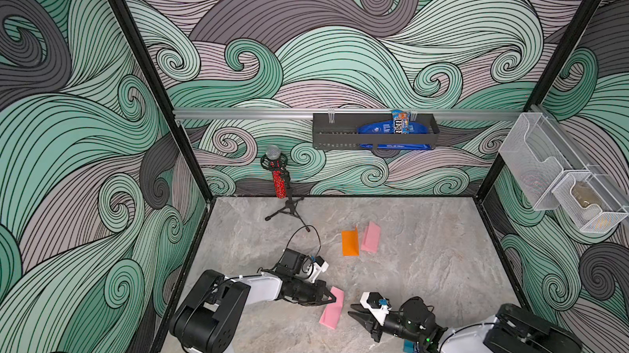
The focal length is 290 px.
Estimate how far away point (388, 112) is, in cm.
96.6
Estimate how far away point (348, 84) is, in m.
0.913
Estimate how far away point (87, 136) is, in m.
0.661
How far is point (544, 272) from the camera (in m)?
0.918
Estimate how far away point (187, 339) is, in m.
0.473
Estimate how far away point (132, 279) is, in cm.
80.7
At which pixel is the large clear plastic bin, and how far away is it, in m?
(535, 157), 0.801 m
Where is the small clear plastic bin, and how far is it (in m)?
(587, 202), 0.671 m
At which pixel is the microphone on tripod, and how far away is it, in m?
(274, 160), 1.003 m
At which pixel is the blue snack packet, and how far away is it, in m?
(401, 124), 0.917 m
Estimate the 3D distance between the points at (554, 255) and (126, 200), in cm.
125.7
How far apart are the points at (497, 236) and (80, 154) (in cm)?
136.1
